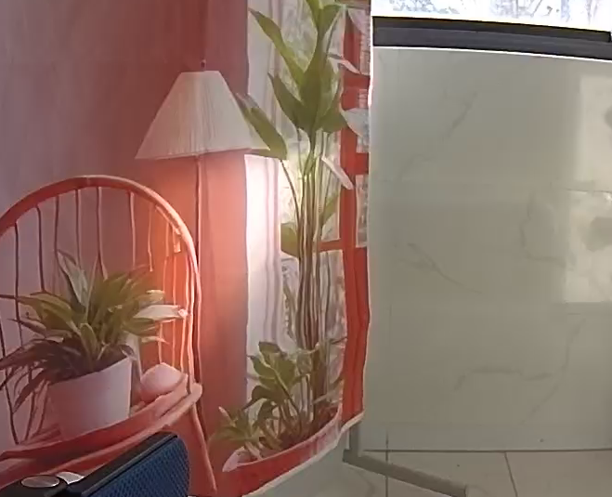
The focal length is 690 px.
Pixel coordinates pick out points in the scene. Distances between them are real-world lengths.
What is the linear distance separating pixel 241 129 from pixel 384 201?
1.841 ft

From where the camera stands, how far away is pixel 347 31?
1253 millimetres

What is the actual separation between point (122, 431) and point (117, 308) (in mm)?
174

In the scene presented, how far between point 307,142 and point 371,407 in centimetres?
73.0

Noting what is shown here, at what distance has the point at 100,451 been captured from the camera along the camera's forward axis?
35.39 inches

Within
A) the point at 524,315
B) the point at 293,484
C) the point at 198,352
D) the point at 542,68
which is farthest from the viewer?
the point at 524,315

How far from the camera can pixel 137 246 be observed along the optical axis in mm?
922

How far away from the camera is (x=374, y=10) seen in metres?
1.59

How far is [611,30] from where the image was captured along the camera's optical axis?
1513 millimetres

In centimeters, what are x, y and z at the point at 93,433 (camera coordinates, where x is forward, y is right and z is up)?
(88.6, -29.2, -24.3)

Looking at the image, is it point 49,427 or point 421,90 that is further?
point 421,90

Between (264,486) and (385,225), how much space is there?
644mm

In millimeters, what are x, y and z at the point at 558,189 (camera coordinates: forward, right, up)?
(1496, 567, 138)

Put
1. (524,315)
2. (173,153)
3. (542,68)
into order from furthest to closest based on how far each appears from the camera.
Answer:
(524,315) > (542,68) > (173,153)

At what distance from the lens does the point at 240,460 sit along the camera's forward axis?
1.17 meters

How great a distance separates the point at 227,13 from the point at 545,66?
0.79 m

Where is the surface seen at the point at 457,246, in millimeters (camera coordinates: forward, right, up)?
(1550, 341, 5)

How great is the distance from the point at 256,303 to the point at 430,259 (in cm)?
54.8

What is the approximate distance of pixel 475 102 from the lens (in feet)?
4.84

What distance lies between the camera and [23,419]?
0.80m

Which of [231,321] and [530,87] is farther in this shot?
[530,87]

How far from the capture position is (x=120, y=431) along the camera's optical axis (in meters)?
0.92

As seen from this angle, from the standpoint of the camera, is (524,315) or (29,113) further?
(524,315)
